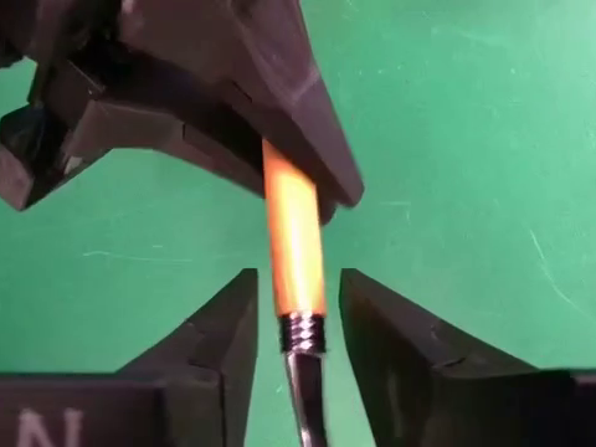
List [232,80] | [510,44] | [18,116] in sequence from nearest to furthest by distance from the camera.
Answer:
[232,80]
[18,116]
[510,44]

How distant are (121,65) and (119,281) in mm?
208

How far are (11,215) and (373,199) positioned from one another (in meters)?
0.262

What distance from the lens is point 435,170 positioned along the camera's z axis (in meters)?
0.277

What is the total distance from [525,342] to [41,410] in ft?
1.006

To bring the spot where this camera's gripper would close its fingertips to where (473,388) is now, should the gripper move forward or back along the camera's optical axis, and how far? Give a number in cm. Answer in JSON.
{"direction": "back", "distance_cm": 5.4}

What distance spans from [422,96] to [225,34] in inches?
8.52

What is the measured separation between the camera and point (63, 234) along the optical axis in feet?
0.926

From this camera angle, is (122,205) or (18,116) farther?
(122,205)

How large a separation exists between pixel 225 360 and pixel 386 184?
0.233m

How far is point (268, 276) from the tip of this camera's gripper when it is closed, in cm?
17.3

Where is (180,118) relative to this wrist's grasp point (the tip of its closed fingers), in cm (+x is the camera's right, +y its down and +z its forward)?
(-3.5, -4.7, 0.1)

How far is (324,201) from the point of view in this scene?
0.121m

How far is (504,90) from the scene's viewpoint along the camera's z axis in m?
0.275

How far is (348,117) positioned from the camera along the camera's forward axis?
0.277 metres

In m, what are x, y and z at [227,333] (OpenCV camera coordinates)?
(-0.012, 0.019, 0.069)

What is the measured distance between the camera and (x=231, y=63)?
0.094 meters

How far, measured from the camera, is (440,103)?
10.87 inches

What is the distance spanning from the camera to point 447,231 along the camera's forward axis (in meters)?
0.277

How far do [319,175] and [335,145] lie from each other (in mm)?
10

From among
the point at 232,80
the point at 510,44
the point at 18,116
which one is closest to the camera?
the point at 232,80

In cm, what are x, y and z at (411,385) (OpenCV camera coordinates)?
(1.9, 2.8, 7.0)

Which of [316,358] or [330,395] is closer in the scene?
[316,358]

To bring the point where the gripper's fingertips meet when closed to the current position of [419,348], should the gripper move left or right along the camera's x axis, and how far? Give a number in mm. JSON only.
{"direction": "right", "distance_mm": 17}

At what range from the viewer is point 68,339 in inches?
11.18

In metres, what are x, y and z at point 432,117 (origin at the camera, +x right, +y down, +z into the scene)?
(0.090, -0.071, 0.276)

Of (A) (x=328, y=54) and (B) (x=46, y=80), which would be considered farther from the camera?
(A) (x=328, y=54)
